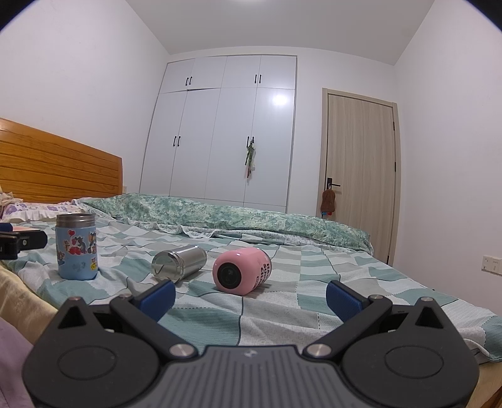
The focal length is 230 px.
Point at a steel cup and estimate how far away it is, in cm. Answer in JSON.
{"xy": [179, 261], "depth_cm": 41.9}
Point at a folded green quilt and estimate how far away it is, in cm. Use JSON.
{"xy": [238, 217], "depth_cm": 121.7}
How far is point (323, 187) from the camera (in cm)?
227.5
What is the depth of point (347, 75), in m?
2.19
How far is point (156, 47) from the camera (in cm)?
215.4
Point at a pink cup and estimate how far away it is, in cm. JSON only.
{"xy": [241, 271], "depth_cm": 37.9}
